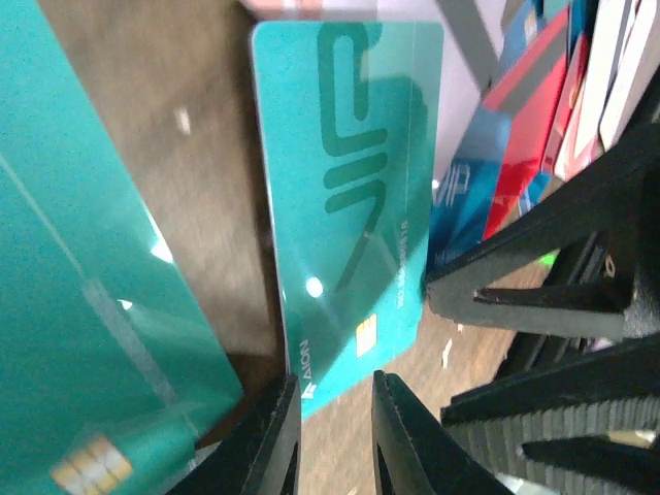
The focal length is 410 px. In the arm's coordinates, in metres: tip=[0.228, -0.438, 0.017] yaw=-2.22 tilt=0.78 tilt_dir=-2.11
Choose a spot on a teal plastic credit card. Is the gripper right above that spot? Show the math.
Teal plastic credit card: pixel (347, 92)
Spot straight below the gripper: (313, 382)
Offset right in the picture: about 0.008 m
Offset up in the picture: about 0.067 m
Picture right, in the arm's axes = (cos(yaw), sin(yaw)) = (cos(-2.22), sin(-2.22)) = (-0.605, -0.797)
Picture up, in the arm's axes = (-sin(yaw), cos(yaw)) = (0.797, -0.605)
Move = offset right * picture right + offset up * picture up = 0.008 * (-0.605, -0.797) + 0.067 * (0.797, -0.605) = (0.049, -0.047) m
Target = tip + move = (0.228, -0.438) + (0.049, -0.047) = (0.277, -0.485) m
Length of the move = sqrt(0.049^2 + (-0.047)^2) = 0.068 m
Lined up (within 0.02 m)? 0.068 >= 0.02, so no
